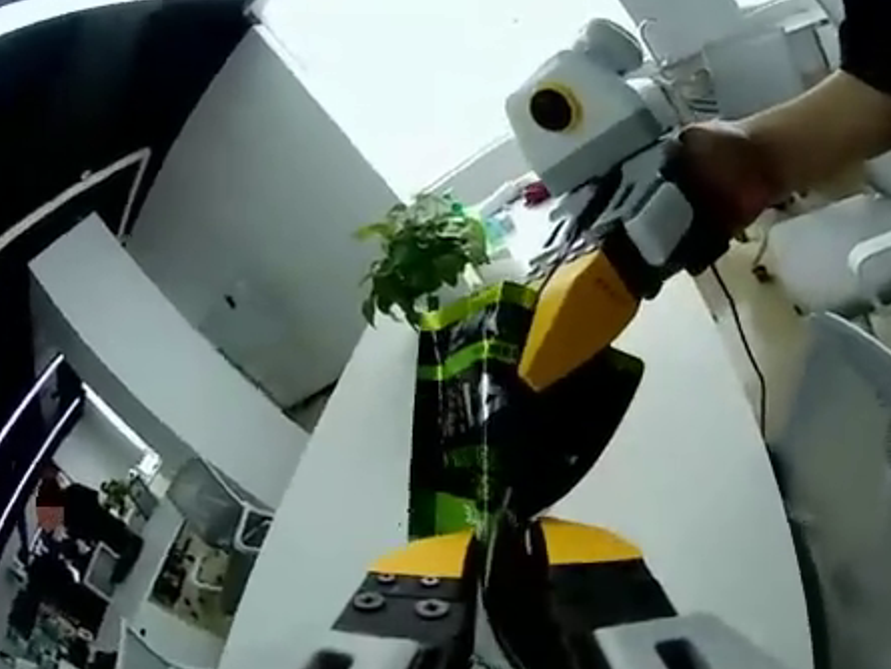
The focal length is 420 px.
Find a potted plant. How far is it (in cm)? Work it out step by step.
Pixel: (431, 241)
Opposite edges: (369, 290), (467, 217)
Apparent size = sqrt((467 - 369)^2 + (290 - 217)^2) = 122 px
True size: about 33.2 cm
Distance = focal length * true size / apparent size = 420 * 33.2 / 122 = 114.3 cm
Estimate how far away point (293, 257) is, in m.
2.82
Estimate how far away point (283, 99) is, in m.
2.16
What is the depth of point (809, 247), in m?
1.11
